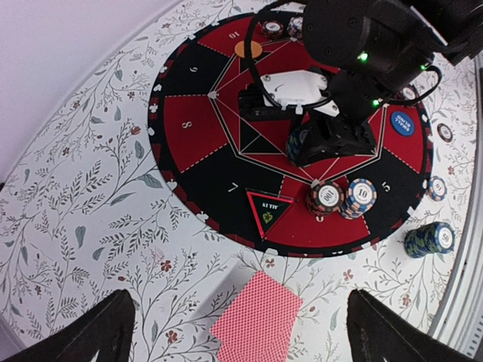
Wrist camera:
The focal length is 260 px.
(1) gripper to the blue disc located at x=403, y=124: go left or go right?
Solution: right
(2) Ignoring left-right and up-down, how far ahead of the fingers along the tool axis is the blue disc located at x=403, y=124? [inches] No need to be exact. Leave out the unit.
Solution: 12
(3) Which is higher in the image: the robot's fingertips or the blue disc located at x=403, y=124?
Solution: the blue disc located at x=403, y=124
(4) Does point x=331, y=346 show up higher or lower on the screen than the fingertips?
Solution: lower
